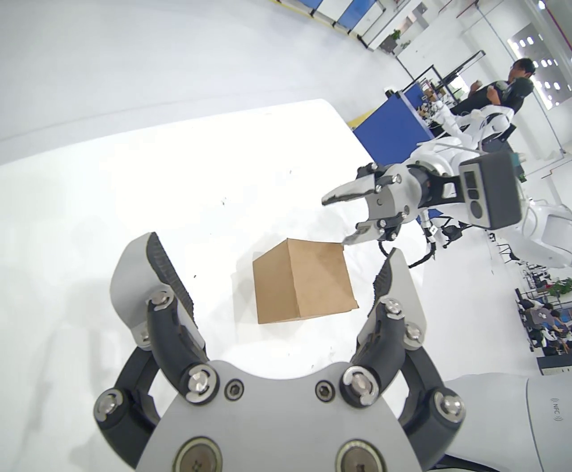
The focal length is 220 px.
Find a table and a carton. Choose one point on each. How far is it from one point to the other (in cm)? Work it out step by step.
Table: pixel (134, 179), depth ~ 23.9 cm
Carton: pixel (304, 281), depth ~ 22.1 cm
Offset in the image plane ~ 22.3 cm
Depth offset = 23.9 - 22.1 = 1.8 cm
Distance = sqrt(offset in the image plane**2 + depth offset**2) = sqrt(22.3**2 + 1.8**2) = 22.4 cm
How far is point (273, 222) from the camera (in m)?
0.341
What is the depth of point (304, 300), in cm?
21.2
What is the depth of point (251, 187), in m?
0.343
